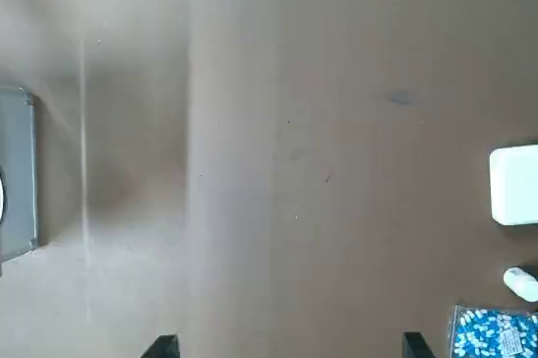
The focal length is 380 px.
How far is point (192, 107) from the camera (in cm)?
55.6
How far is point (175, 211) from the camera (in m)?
0.581
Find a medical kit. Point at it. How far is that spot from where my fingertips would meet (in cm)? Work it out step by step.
Where the fingertips would meet: pixel (294, 336), depth ≈ 15.6 cm
Medical kit: pixel (18, 178), depth ≈ 54.5 cm
Ahead = object depth - fingertip depth = 54.5 - 15.6 = 38.9 cm
Right of the fingertips ≈ -42.0 cm
Down from the fingertips ≈ -9.0 cm
Total distance = √(ahead² + right² + down²) = √(38.9² + (-42.0)² + (-9.0)²) = 58.0 cm
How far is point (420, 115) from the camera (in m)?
0.542
